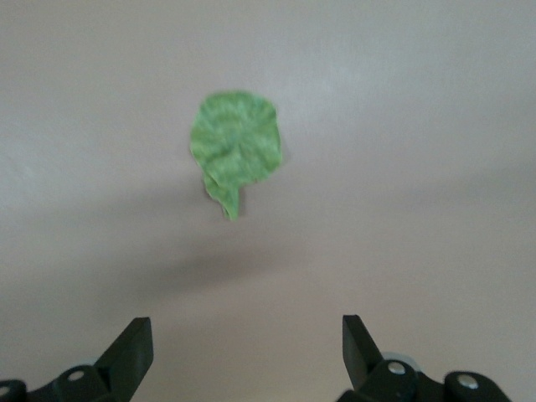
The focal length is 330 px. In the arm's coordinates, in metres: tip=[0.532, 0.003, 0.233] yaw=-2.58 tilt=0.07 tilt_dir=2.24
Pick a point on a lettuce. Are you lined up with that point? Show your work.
Lettuce: at (235, 146)
Going straight down, the gripper lands at: (257, 214)
Offset right in the picture: about -0.024 m
Offset up in the picture: about 0.082 m
Picture right, in the arm's axes = (cos(yaw), sin(yaw)) = (cos(-2.58), sin(-2.58)) = (-0.846, -0.533)
Picture up, in the arm's axes = (-sin(yaw), cos(yaw)) = (0.533, -0.846)
Move = offset right * picture right + offset up * picture up = -0.024 * (-0.846, -0.533) + 0.082 * (0.533, -0.846) = (0.064, -0.057) m
New position = tip + move = (0.532, 0.003) + (0.064, -0.057) = (0.596, -0.054) m
Length of the move = sqrt(0.064^2 + (-0.057)^2) = 0.086 m
Lined up (within 0.02 m)? 0.086 >= 0.02, so no
